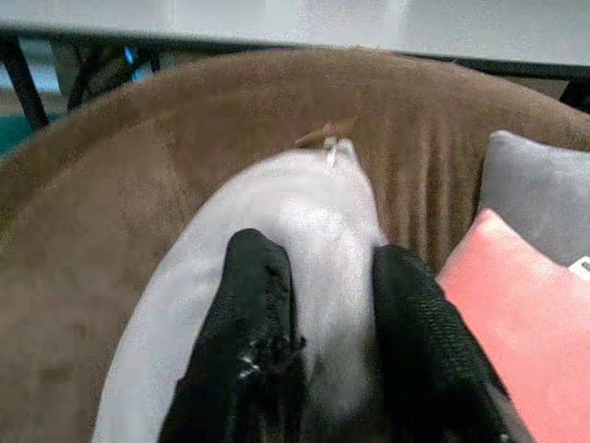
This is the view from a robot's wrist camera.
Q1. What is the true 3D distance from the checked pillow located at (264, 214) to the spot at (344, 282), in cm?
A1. Not in frame.

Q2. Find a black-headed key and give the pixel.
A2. No black-headed key in this image.

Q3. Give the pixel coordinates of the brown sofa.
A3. (120, 194)

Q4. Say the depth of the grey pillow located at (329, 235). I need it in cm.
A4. 8.3 cm.

